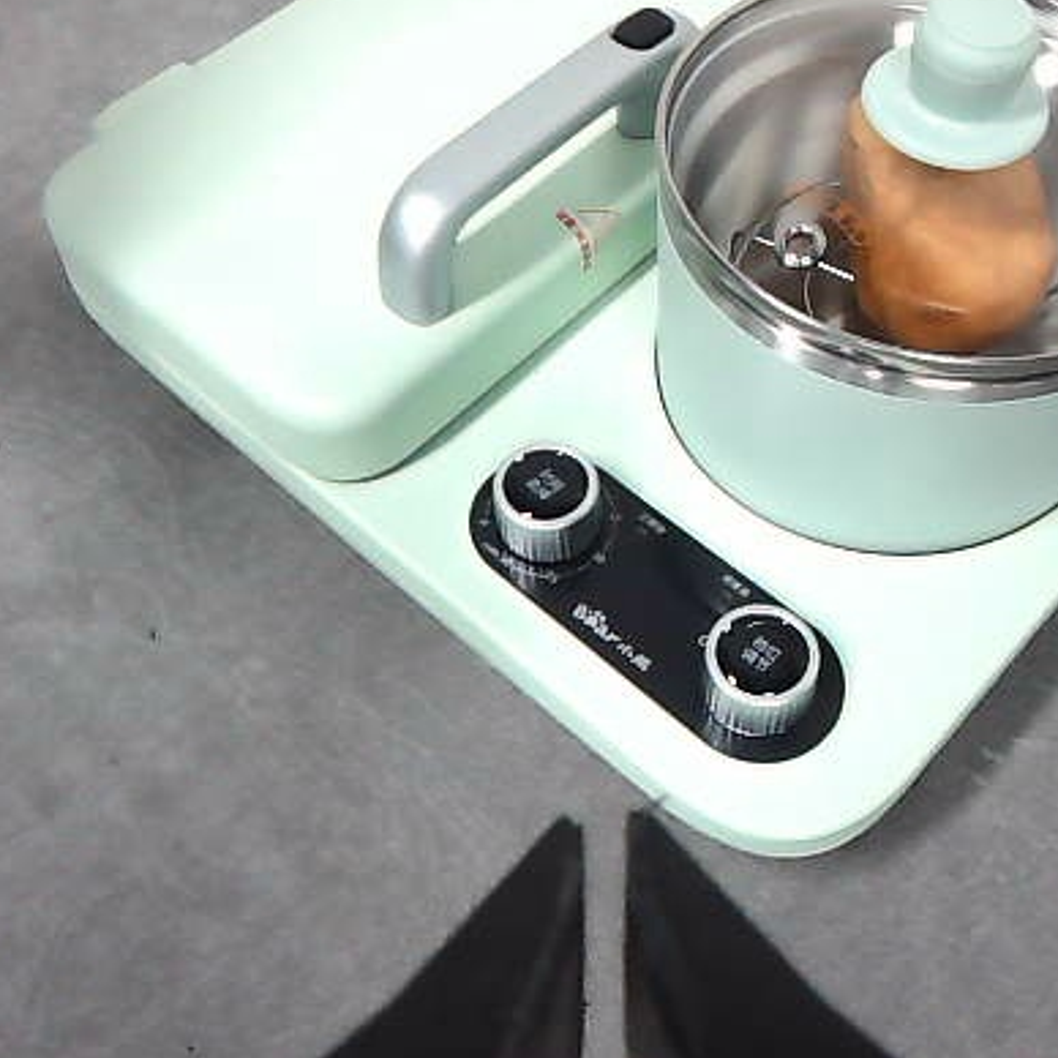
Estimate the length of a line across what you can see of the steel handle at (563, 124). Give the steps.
Physical size ~ 13.4 cm
Opposite edges: (382, 284), (683, 20)
Size in the image = sqrt((683 - 382)**2 + (284 - 20)**2) = 400 px
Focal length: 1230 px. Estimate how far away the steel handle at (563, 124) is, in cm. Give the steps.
Distance = focal length * physical size / size in the image = 1230 * 13.4 / 400 = 41.2 cm
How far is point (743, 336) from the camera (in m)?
0.33
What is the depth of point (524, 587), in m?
0.38
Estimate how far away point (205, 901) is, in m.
0.39
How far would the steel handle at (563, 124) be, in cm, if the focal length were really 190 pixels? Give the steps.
Distance = focal length * physical size / size in the image = 190 * 13.4 / 400 = 6.4 cm
